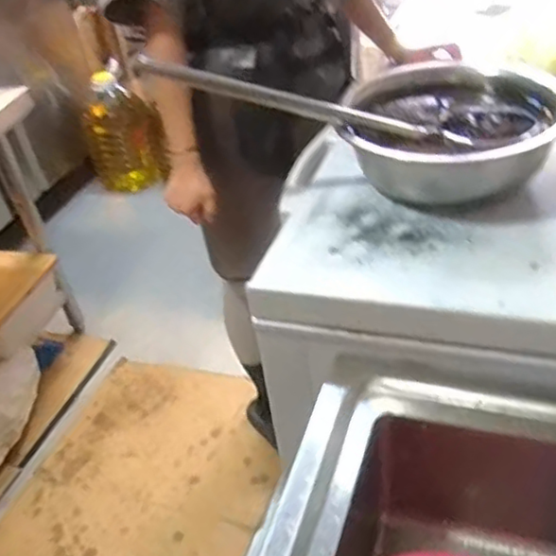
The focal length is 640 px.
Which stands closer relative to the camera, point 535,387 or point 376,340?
point 535,387

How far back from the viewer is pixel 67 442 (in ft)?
5.560

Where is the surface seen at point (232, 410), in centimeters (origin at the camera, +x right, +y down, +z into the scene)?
(-11.9, 35.0, 168.8)

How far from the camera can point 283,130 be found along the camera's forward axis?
109.8cm

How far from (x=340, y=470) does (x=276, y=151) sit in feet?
2.034

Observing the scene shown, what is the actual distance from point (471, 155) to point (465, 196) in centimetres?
5.3

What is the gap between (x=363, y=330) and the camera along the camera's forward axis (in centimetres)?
76.4

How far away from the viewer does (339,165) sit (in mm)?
1009

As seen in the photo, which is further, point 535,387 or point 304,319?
point 304,319

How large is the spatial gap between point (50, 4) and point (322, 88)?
180.5cm

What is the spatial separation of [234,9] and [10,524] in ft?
4.096

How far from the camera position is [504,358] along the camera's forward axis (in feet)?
2.277

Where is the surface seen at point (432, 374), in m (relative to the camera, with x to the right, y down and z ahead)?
(0.180, 0.113, 0.728)

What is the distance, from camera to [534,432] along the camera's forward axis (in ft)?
2.289

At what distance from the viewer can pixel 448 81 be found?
0.922 meters

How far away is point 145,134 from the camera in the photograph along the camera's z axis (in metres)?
2.631

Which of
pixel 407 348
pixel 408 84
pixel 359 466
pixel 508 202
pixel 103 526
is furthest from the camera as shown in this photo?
pixel 103 526

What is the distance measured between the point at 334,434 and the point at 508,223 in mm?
360

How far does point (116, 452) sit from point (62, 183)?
4.981ft

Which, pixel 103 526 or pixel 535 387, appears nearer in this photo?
pixel 535 387

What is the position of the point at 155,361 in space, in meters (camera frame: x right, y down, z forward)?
(-0.350, 0.243, 1.878)

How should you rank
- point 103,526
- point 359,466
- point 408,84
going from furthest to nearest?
point 103,526
point 408,84
point 359,466

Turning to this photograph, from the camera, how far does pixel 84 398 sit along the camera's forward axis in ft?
6.001
